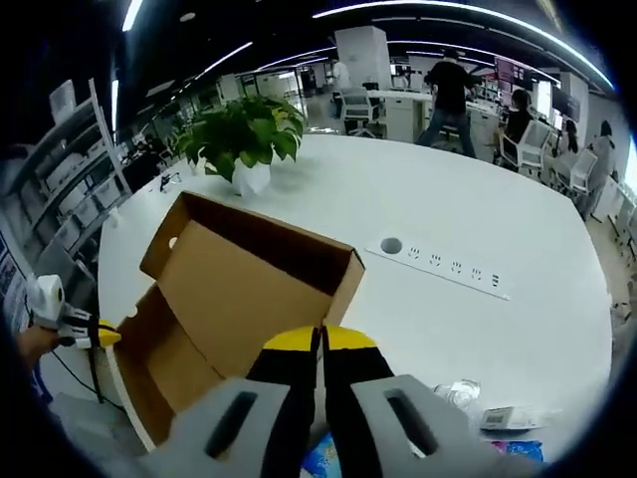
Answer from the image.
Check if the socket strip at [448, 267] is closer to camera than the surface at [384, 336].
no

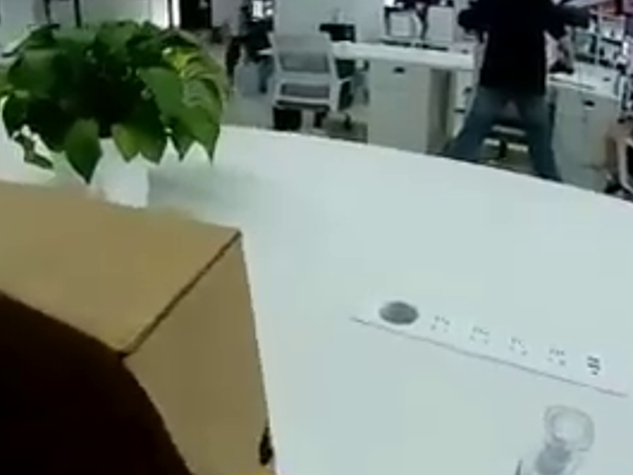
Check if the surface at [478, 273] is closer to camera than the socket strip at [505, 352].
no

